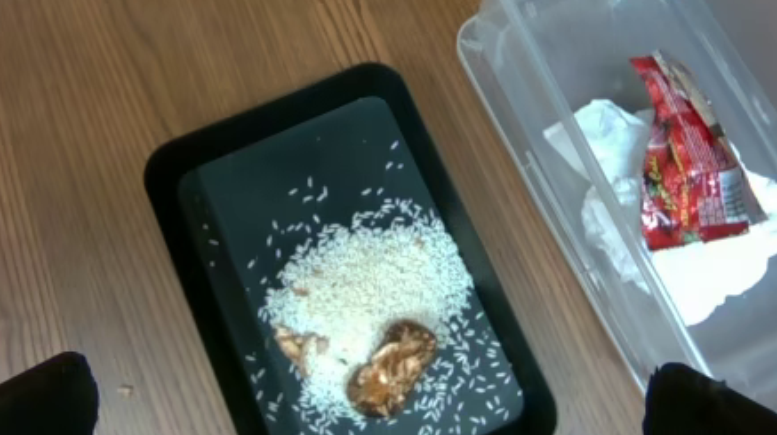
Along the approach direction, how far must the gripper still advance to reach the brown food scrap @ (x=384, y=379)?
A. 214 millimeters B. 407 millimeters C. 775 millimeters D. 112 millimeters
A
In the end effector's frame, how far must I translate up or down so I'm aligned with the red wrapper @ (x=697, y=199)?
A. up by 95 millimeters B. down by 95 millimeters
B
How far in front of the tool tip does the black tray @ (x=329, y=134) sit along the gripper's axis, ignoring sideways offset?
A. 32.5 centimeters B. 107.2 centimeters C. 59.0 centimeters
A
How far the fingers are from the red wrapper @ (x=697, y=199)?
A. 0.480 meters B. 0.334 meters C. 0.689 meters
B
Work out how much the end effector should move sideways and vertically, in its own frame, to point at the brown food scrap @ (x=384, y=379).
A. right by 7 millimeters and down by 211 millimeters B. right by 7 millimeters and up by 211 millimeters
A
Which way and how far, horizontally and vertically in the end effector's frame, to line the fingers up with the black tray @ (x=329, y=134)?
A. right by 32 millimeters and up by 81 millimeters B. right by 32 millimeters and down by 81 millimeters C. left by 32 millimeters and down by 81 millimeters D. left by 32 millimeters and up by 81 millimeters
C
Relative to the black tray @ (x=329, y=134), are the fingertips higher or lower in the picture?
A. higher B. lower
B
